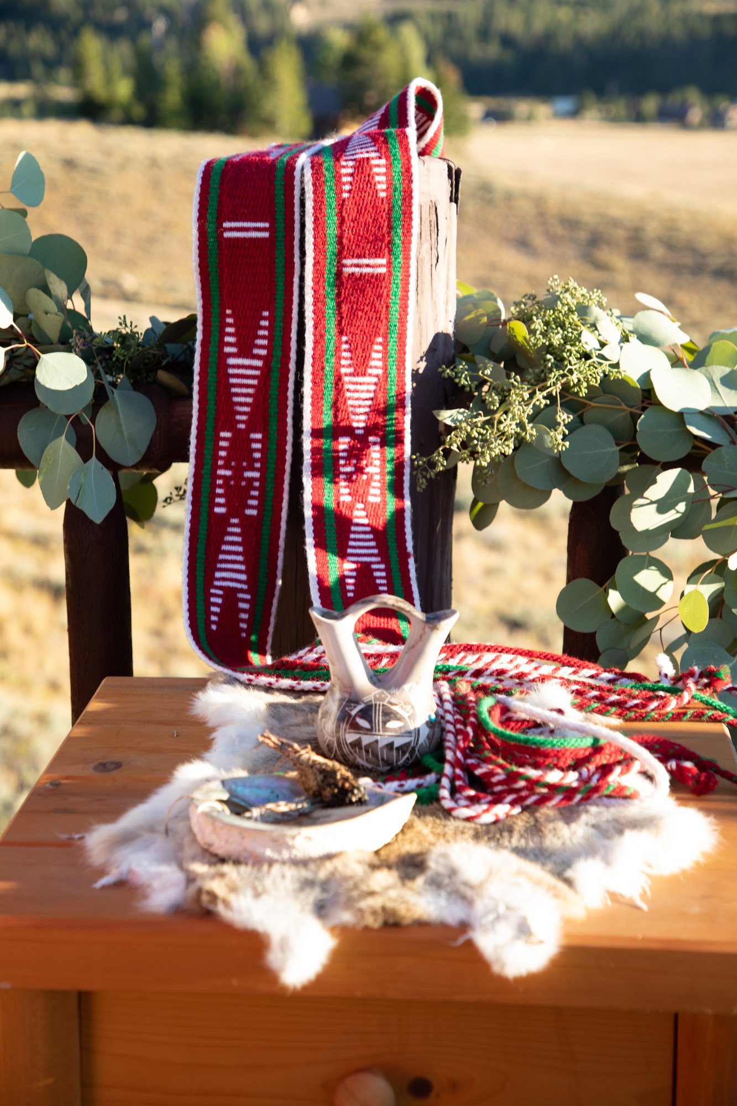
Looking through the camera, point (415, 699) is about 111.4 centimetres away.
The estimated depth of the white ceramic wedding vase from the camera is 110.6 centimetres.
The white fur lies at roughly 101.4 centimetres from the camera.
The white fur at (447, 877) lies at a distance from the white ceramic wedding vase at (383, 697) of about 15.0 centimetres.
